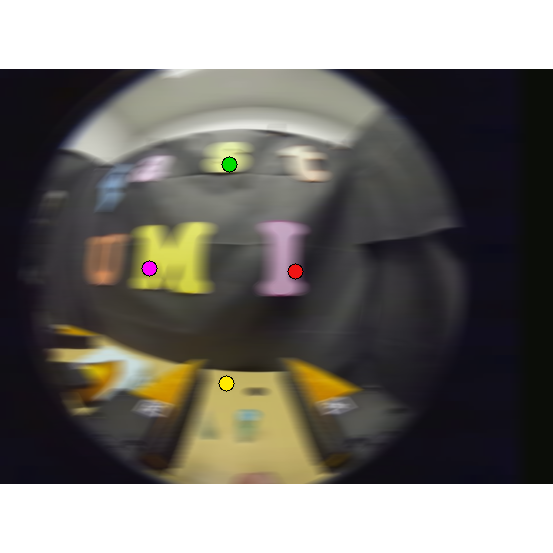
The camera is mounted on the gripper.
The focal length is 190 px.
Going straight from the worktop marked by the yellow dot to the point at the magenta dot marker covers 641mm.
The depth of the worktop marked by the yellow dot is 622mm.
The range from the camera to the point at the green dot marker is 755mm.
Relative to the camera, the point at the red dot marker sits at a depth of 755mm.
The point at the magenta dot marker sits 674mm from the camera.
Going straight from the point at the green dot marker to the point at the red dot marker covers 656mm.
